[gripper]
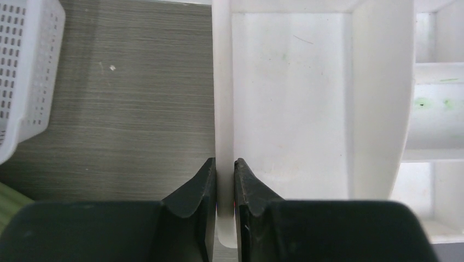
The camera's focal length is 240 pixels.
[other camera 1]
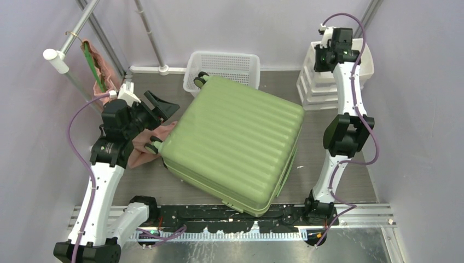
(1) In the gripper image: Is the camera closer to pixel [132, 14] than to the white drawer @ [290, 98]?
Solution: Nope.
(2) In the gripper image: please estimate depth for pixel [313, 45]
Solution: 0.221 metres.
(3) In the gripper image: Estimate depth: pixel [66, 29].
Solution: 0.361 metres.
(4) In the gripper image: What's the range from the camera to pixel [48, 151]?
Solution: 0.364 metres.
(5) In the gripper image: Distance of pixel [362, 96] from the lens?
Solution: 0.221 metres.
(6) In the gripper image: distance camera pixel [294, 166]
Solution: 0.223 metres.
